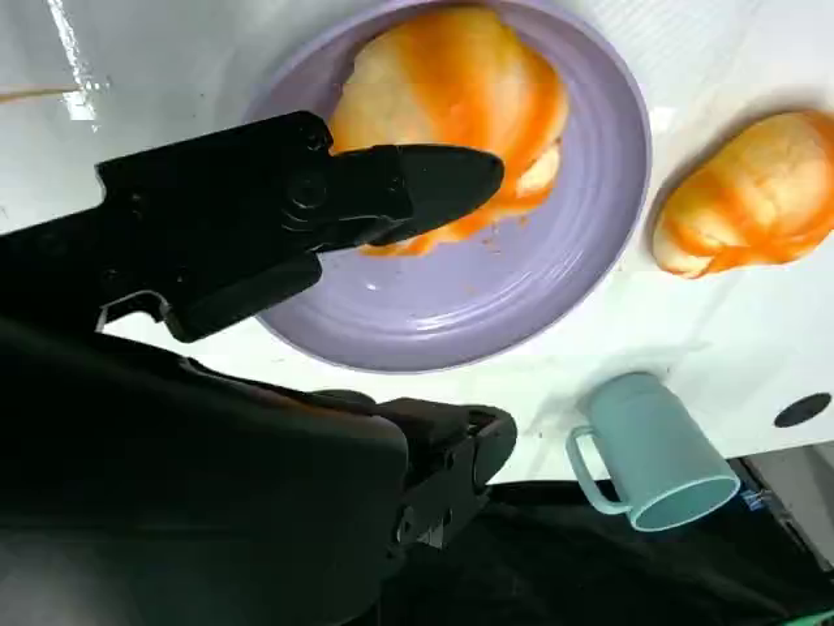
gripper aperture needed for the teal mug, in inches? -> 3.7 inches
